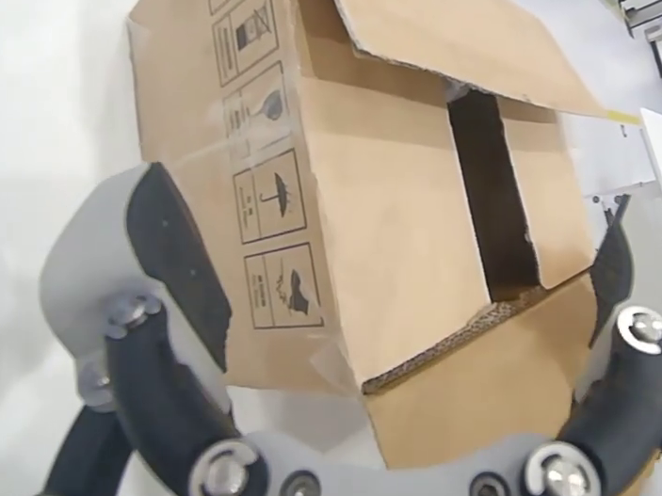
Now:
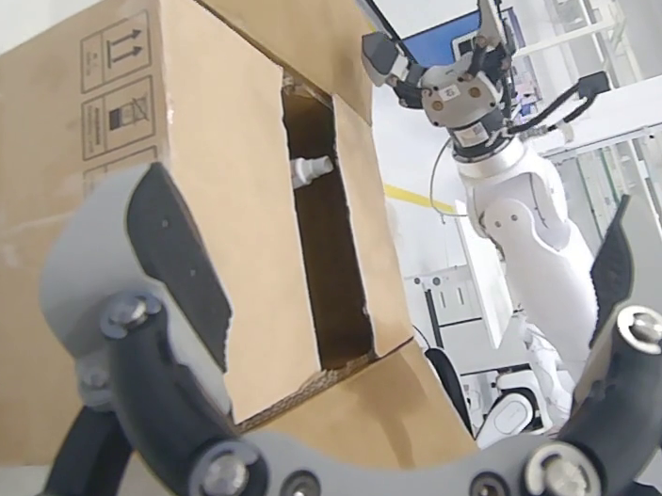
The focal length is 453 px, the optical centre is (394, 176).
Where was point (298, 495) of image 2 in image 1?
on the gripper
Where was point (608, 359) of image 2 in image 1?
on the gripper
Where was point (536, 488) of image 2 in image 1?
on the gripper
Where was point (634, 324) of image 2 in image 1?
on the gripper
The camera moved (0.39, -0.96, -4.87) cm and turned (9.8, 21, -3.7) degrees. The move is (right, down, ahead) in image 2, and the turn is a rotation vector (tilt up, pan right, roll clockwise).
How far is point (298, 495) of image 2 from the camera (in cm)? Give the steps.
Match in image 1: it moves with the camera, so can't triangulate
Depth by eye ≈ 5.8 cm
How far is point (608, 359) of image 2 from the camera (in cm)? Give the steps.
Match in image 1: it moves with the camera, so can't triangulate
Depth by eye ≈ 7.9 cm
